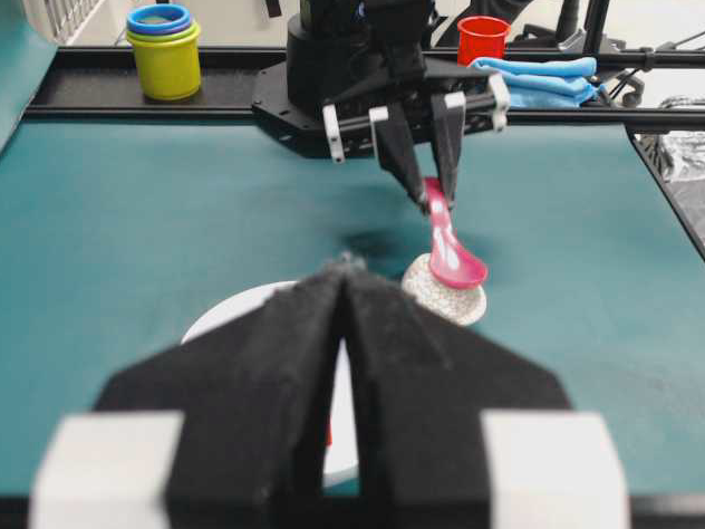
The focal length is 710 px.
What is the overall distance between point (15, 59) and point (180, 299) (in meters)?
0.397

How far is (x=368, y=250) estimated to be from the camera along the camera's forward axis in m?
0.592

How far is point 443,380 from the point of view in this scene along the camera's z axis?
2.80 inches

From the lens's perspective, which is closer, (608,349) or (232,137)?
(608,349)

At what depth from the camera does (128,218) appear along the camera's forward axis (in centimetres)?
61.5

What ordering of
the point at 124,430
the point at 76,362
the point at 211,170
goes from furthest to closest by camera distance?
the point at 211,170, the point at 76,362, the point at 124,430

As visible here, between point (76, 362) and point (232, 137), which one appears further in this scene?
point (232, 137)

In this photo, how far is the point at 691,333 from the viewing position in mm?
527

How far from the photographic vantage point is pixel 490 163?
715mm

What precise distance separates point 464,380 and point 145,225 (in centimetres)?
57.0

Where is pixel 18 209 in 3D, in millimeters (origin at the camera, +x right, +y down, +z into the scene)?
(-296, -49, 620)

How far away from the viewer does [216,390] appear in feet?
0.224

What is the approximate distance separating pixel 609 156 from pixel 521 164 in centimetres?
9.7

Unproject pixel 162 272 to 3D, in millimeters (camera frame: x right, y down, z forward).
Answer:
(-150, 7, 558)

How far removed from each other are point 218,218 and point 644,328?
14.09 inches

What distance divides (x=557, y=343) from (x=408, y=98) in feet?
0.689

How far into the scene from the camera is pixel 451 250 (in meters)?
0.489

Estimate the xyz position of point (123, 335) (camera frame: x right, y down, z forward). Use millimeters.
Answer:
(-163, 50, 502)

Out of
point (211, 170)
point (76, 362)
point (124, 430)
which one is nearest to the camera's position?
point (124, 430)

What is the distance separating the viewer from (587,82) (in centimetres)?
80.4

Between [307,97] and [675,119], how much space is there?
411 millimetres

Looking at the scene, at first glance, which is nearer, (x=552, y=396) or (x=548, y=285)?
(x=552, y=396)

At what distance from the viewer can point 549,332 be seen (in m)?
0.522
